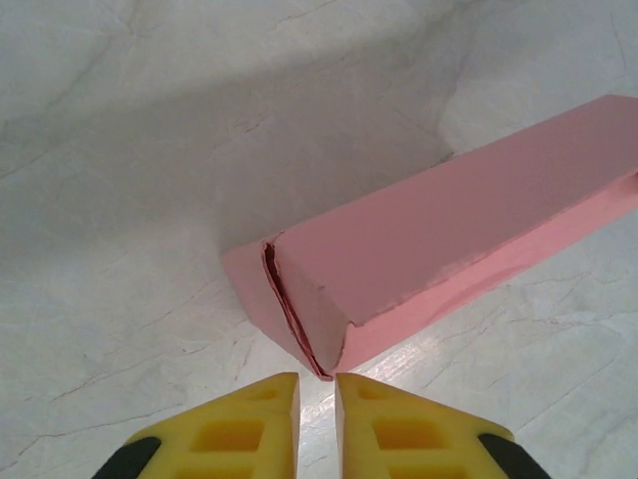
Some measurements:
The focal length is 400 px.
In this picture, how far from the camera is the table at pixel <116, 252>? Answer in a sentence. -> The camera's distance to the table at pixel <116, 252> comes out to 18.5 centimetres.
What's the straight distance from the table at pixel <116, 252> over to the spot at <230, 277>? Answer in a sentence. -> The Euclidean distance from the table at pixel <116, 252> to the spot at <230, 277> measures 5.4 centimetres.
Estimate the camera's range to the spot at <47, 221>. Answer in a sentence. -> Looking through the camera, the spot at <47, 221> is about 17.6 centimetres away.
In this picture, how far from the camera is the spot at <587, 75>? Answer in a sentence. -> Measured from the camera, the spot at <587, 75> is 29.8 centimetres away.
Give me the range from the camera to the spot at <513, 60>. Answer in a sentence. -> The distance between the lens and the spot at <513, 60> is 27.3 centimetres.
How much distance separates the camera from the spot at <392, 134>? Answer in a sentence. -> The picture puts the spot at <392, 134> at a depth of 23.8 centimetres.
